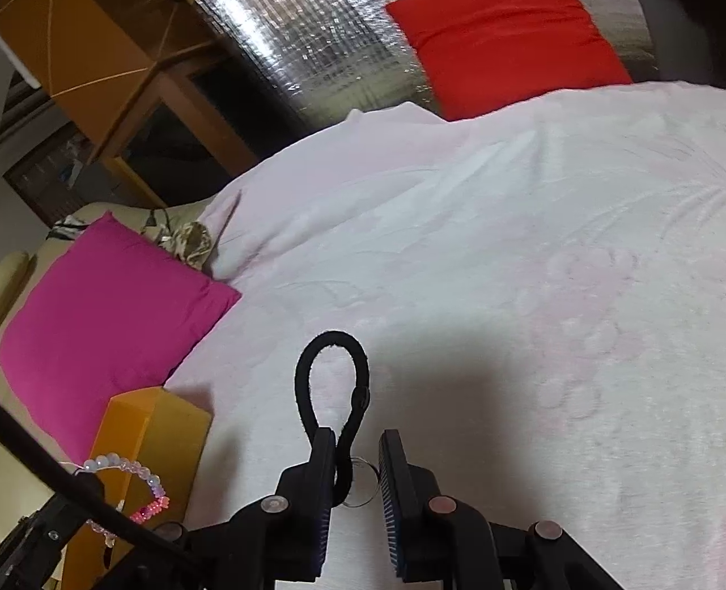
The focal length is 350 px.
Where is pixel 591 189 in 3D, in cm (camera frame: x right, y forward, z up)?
(19.5, 24.4, 9.9)

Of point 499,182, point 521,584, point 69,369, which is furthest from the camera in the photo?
point 69,369

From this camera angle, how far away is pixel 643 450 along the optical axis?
113 mm

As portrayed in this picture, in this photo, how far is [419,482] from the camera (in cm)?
8.5

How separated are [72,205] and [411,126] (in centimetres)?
469.6

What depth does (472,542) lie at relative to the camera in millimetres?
58

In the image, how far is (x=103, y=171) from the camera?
3.077m

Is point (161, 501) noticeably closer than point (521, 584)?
No

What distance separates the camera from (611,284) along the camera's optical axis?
0.180m

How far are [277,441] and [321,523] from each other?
0.192m

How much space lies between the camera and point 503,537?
0.211 ft

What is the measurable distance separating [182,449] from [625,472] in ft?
1.085

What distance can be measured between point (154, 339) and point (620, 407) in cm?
51.5

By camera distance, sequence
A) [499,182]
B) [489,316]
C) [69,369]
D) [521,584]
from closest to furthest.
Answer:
[521,584]
[489,316]
[499,182]
[69,369]

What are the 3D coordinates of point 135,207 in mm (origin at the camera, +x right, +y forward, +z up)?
(-707, 908, 303)

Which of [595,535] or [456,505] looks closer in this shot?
[456,505]

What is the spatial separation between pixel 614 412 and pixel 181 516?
33.8 centimetres

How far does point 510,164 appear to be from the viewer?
0.334 meters

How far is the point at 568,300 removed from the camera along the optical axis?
19.2 centimetres

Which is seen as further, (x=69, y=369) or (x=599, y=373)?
(x=69, y=369)

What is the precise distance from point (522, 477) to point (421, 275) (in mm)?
179

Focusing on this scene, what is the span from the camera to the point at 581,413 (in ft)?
0.479

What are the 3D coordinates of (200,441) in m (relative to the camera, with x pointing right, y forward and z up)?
(-0.154, 0.282, -0.134)
